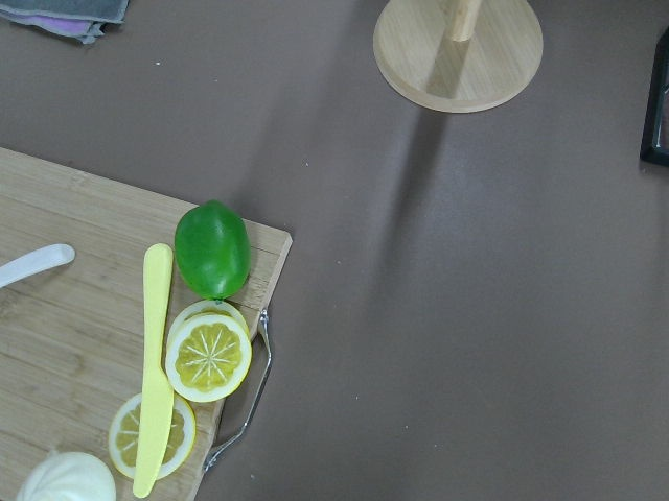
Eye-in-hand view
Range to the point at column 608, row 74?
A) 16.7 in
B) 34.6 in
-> A)
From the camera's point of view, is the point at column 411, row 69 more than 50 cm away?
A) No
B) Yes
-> A)
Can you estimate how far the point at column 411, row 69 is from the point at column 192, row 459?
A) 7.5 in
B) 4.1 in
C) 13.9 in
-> C)
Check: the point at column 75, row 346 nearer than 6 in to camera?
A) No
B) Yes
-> A)
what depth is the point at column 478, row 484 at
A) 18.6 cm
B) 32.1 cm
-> B)
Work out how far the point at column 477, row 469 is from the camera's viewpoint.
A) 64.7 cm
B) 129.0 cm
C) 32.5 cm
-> C)
